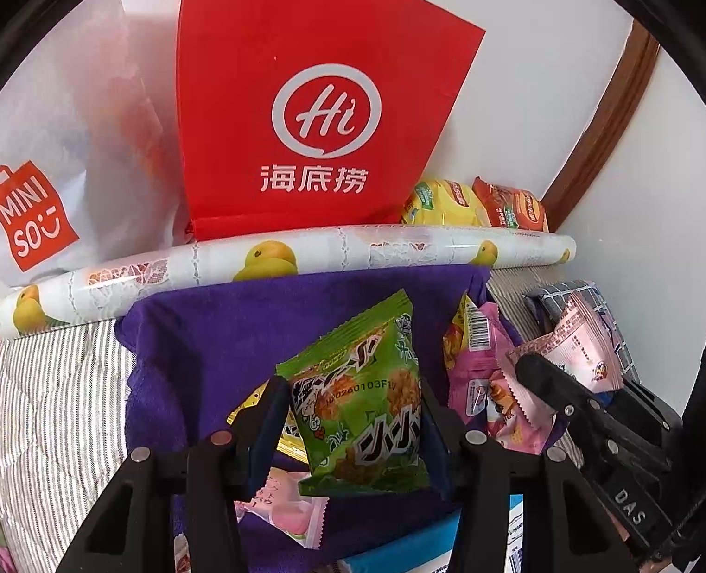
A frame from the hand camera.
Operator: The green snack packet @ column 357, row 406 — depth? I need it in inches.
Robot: 3 inches
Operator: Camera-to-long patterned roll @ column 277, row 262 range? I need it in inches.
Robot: 9 inches
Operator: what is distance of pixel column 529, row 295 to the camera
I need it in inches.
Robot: 13 inches
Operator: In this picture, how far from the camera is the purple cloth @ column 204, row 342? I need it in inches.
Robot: 8 inches
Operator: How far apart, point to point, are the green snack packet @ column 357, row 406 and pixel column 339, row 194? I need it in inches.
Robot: 9 inches
